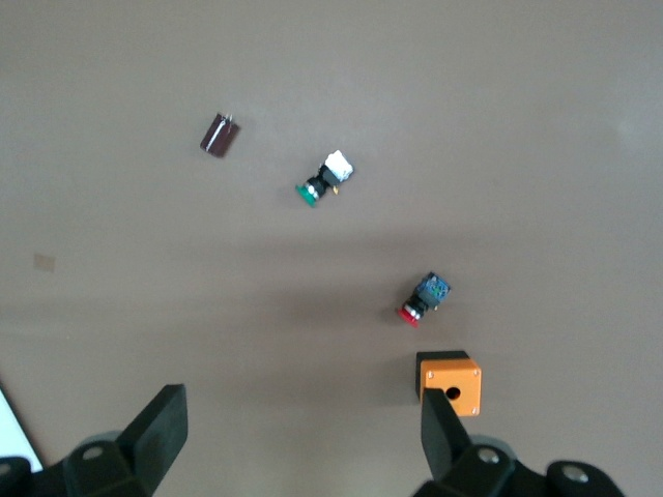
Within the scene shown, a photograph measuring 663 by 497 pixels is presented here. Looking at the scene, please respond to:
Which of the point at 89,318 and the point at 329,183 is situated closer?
the point at 329,183

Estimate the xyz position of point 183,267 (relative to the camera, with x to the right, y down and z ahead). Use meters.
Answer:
(-0.217, 0.025, 0.578)

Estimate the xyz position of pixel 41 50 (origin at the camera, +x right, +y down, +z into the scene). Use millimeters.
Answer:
(-383, -262, 520)

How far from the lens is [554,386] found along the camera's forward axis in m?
0.62

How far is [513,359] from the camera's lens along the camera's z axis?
24.10 inches

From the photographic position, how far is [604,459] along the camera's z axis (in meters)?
0.65

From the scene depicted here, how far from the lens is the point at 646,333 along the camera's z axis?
0.61m

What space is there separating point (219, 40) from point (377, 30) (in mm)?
208

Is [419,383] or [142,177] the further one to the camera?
[419,383]

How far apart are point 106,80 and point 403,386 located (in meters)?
0.61

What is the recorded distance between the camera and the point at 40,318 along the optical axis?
58.8cm

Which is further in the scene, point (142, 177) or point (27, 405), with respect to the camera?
point (27, 405)

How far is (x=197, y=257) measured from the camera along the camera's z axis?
0.57 m

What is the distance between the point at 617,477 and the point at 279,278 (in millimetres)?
643

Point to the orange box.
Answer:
(449, 382)

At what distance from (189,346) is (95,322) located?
14.1 cm

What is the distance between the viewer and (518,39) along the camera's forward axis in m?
0.53

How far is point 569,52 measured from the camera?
53.1 centimetres
